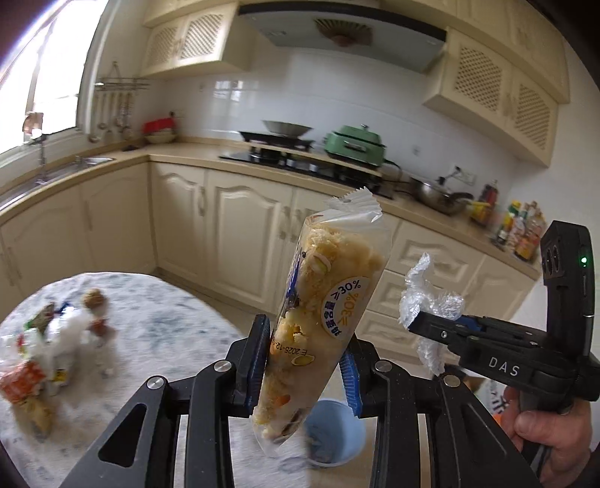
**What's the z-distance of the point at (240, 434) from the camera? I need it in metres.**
0.180 metres.

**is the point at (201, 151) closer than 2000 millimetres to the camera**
Yes.

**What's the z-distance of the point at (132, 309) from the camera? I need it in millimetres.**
277 millimetres.

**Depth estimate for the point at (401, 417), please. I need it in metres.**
0.049 metres.

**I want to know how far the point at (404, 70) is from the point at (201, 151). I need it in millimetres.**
1183 millimetres.

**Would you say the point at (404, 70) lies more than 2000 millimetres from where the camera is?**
No.

